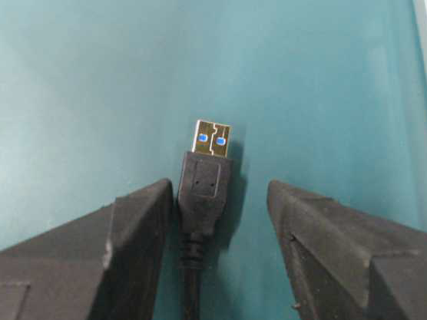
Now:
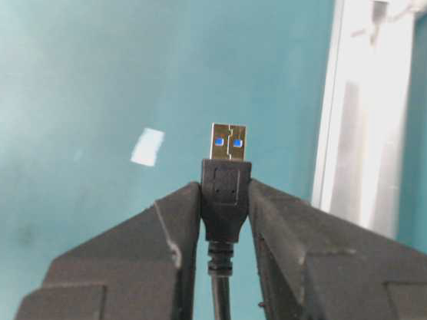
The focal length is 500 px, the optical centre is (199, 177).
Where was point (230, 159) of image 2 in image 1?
moved
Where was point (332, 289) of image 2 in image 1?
on the gripper
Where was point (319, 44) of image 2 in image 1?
out of view
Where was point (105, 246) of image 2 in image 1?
on the gripper
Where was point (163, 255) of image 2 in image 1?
on the gripper
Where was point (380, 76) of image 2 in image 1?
out of view
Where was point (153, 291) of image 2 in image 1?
on the gripper
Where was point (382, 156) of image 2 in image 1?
out of view
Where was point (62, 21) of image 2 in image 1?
out of view
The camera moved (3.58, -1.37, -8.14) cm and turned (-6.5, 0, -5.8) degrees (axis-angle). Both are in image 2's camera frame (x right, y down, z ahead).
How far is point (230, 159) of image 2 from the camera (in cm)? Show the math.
Same point in image 1: it moved, so can't triangulate
Depth by eye ~ 14.3 cm
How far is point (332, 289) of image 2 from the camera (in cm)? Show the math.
Same point in image 1: it moves with the camera, so can't triangulate
Depth by eye ~ 8.0 cm
